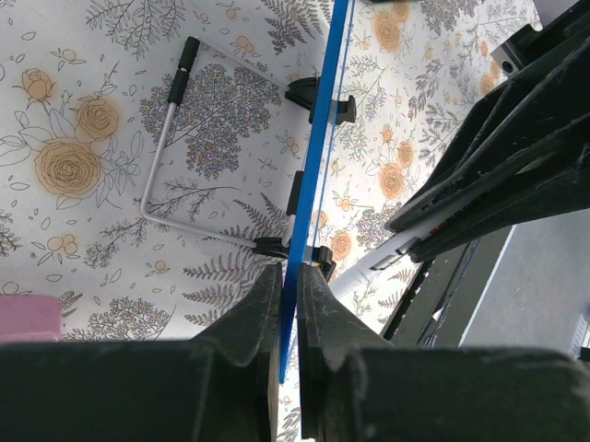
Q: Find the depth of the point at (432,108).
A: 50.5 cm
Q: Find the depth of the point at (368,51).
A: 43.6 cm
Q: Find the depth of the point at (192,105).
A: 32.0 cm
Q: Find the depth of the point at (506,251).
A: 61.3 cm
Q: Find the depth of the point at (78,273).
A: 27.3 cm
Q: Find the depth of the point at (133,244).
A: 29.4 cm
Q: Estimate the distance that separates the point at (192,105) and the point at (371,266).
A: 22.1 cm
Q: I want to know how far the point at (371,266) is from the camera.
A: 16.9 cm
